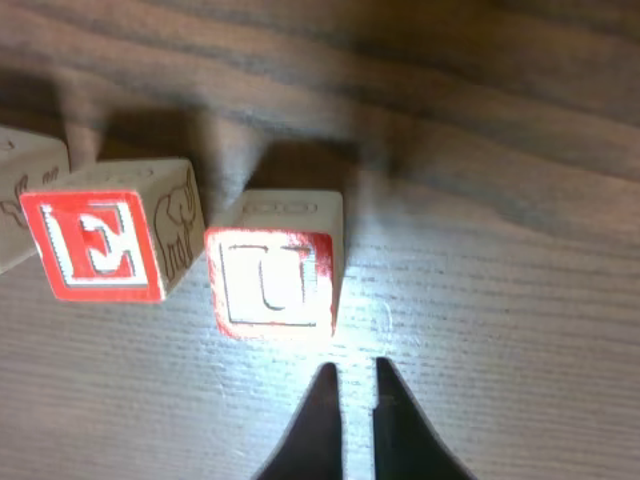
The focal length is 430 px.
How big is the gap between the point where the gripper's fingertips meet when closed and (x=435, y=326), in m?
0.054

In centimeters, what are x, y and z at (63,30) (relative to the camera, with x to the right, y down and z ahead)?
(-6.7, -5.5, 11.6)

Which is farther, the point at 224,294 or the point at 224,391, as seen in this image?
the point at 224,391

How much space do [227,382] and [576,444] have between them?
0.129 m

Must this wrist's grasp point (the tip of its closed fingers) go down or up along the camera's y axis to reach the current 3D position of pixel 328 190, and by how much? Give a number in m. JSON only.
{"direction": "up", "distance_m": 0.049}

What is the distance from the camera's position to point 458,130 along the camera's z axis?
0.113m

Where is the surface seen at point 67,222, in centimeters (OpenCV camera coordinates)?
(-5.9, -0.4, 10.5)

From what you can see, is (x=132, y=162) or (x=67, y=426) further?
(x=67, y=426)

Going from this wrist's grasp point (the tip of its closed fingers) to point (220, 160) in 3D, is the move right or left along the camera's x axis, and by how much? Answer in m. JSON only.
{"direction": "left", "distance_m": 0.034}

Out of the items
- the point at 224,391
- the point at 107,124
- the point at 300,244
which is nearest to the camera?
the point at 300,244

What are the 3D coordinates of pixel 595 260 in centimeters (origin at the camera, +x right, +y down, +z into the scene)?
(8.2, 0.6, 12.3)

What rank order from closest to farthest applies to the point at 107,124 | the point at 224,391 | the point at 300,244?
the point at 300,244, the point at 107,124, the point at 224,391

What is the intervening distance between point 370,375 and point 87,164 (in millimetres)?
112

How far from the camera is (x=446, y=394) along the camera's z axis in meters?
0.149

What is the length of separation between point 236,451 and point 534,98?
163 millimetres

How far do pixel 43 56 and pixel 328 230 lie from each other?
0.302 feet

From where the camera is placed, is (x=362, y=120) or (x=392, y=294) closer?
(x=362, y=120)

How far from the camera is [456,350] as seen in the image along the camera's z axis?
141mm

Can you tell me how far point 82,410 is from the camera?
174 mm

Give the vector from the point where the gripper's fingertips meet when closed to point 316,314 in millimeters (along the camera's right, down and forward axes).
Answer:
(-6, -16, 11)

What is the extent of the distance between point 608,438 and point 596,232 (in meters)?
0.082

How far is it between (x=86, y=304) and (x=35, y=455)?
87mm

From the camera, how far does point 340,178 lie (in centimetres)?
12.3

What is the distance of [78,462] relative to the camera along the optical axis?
187mm

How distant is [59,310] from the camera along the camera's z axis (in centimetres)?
15.5

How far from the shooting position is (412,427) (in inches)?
2.54

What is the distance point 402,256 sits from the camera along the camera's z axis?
0.427 feet
